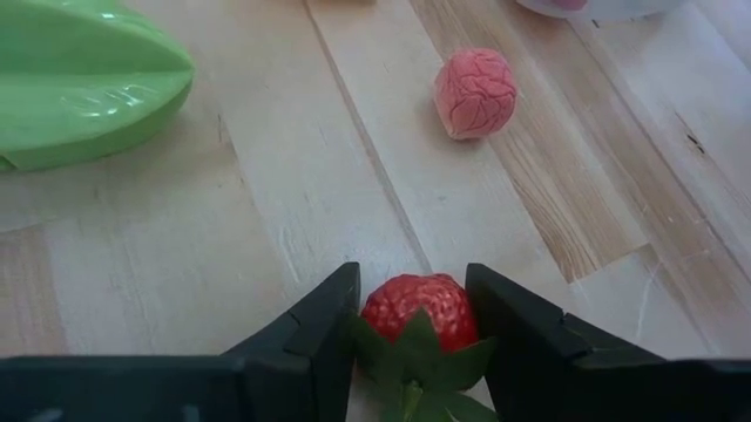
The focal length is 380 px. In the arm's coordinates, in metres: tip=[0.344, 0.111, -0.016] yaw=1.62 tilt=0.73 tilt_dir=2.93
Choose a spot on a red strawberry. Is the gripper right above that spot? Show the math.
Red strawberry: pixel (415, 304)
Where the gripper would land: (414, 278)
Offset right in the picture ≈ -0.005 m
Offset up in the picture ≈ -0.010 m
Picture right, in the arm's axes = (cos(yaw), sin(yaw)) = (cos(1.62), sin(1.62)) = (-0.049, 0.999)
Picture up, in the arm's axes = (-sin(yaw), cos(yaw)) = (-0.999, -0.049)
Move = offset right × picture right + offset up × picture up = -0.005 × (-0.049, 0.999) + (-0.010) × (-0.999, -0.049) = (0.010, -0.005) m
New position = tip + move = (0.344, 0.111) + (0.010, -0.005) = (0.354, 0.106) m
Distance to move = √(0.010² + (-0.005)²) = 0.011 m
Lined up (within 0.02 m)? 0.011 < 0.02, so yes
